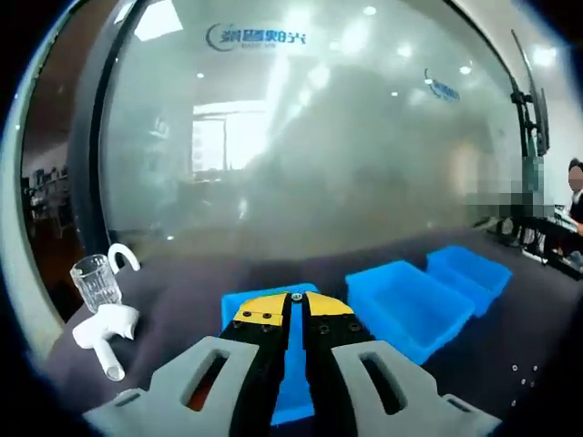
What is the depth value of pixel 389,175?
0.45m

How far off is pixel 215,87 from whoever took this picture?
0.32m

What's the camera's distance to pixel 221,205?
0.38m

